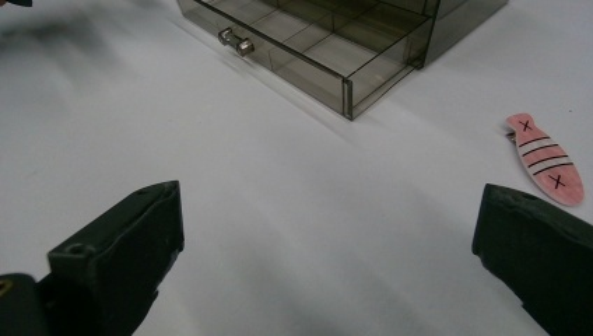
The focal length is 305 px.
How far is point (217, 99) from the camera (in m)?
0.220
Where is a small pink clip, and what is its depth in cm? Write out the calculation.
Position in the image: (543, 157)
Opposite edges: (515, 115), (575, 205)
Span in the image = √((575 − 515)² + (205 − 115)²) = 108 px
Physical span ≈ 5.6 cm
Distance from the camera = focal length × physical span ÷ span in the image = 305 × 5.6 ÷ 108 = 15.8 cm
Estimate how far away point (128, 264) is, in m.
0.062
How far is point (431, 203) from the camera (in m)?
0.151
